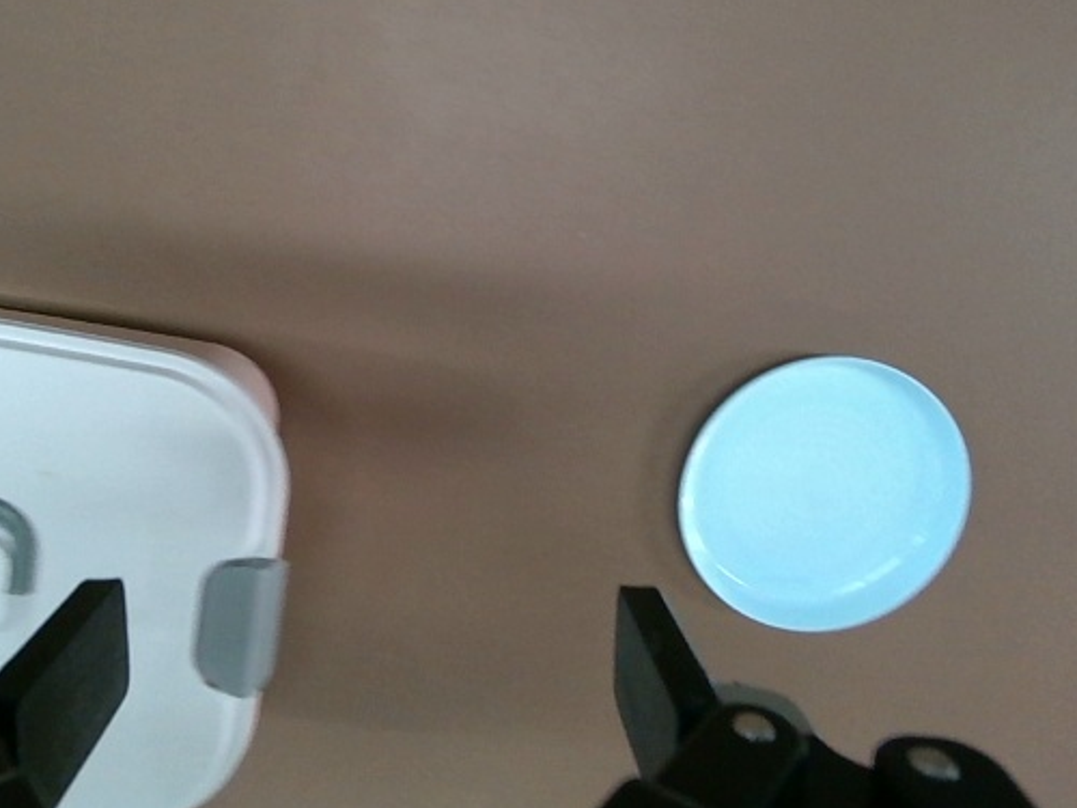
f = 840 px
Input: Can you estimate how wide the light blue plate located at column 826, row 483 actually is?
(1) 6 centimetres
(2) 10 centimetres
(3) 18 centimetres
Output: 3
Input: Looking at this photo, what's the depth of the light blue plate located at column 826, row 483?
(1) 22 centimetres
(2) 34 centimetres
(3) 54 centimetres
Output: 3
